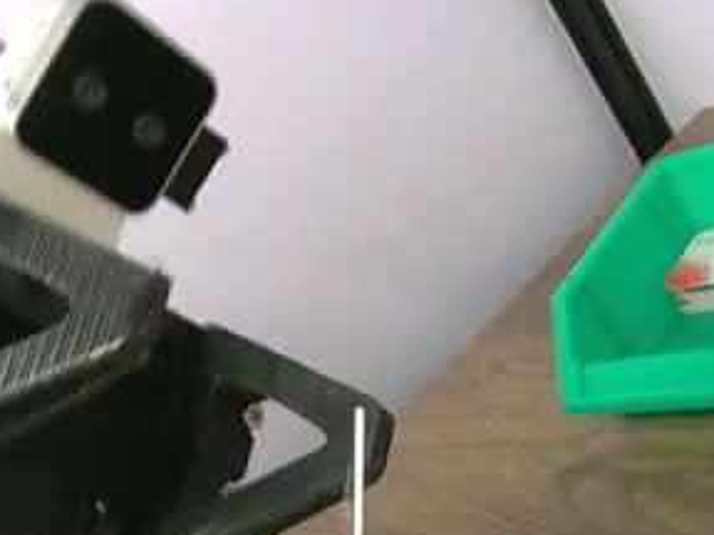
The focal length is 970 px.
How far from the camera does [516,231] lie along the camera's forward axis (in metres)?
0.872

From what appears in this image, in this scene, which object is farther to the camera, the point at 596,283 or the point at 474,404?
the point at 474,404

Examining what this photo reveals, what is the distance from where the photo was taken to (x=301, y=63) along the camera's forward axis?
777mm

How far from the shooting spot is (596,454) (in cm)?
54.1

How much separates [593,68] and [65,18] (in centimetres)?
74.7

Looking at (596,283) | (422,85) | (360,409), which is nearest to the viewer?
(360,409)

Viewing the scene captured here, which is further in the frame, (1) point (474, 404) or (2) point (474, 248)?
(2) point (474, 248)

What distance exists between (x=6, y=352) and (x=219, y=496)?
0.286 feet

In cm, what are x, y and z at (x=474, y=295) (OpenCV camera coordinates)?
(10.3, 2.6, 84.8)

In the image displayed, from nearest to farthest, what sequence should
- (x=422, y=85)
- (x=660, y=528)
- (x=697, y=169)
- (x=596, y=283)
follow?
(x=660, y=528)
(x=596, y=283)
(x=697, y=169)
(x=422, y=85)

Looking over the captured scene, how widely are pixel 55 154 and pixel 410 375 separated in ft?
1.987

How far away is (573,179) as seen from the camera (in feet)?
2.969

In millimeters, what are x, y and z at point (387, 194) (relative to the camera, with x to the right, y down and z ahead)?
(26, -59, 811)

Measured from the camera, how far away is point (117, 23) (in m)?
0.234

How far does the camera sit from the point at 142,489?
0.235 m

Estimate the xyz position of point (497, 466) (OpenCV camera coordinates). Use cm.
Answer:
(8.7, 12.3, 59.0)

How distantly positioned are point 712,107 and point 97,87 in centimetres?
75.1

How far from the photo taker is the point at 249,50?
0.756m

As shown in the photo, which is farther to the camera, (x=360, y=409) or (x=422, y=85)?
(x=422, y=85)

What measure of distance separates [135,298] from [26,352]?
0.074ft

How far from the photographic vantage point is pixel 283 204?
76.6 cm

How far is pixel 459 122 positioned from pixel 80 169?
25.07 inches

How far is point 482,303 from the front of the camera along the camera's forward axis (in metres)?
0.852
